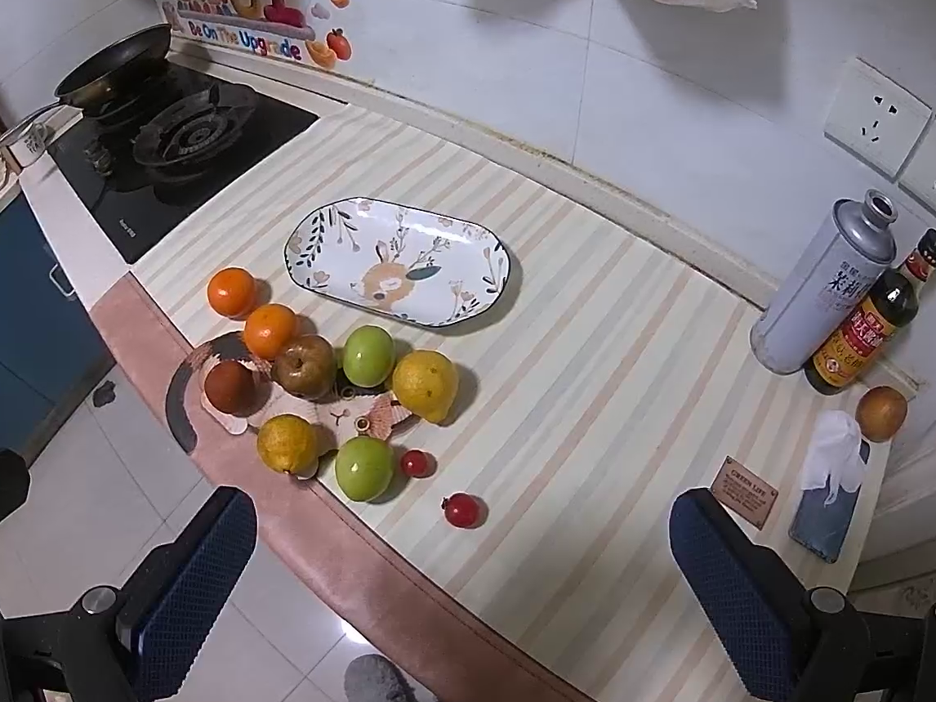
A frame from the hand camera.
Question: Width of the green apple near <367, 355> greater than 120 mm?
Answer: No

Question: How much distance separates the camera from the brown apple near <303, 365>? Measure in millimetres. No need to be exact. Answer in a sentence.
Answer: Measured from the camera, the brown apple near <303, 365> is 480 mm away.

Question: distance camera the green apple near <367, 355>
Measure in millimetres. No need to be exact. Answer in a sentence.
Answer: From the lens, the green apple near <367, 355> is about 491 mm away.

